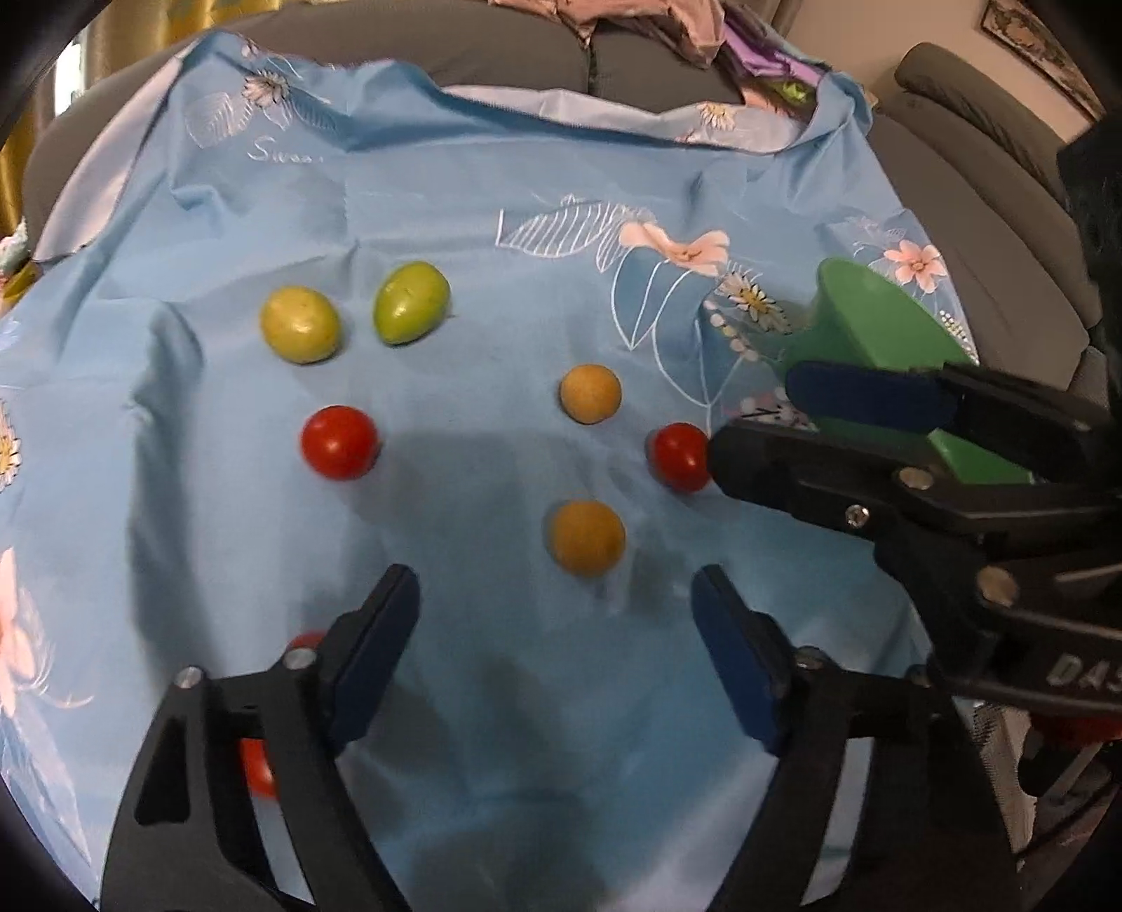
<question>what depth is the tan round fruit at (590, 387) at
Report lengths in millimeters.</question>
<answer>179 mm, roughly.</answer>
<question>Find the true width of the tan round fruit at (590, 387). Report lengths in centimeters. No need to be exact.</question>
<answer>Best guess: 3 cm.</answer>
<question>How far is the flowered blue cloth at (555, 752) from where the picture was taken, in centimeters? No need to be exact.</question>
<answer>The depth is 12 cm.</answer>
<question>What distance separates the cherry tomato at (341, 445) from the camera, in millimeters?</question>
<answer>Its depth is about 138 mm.</answer>
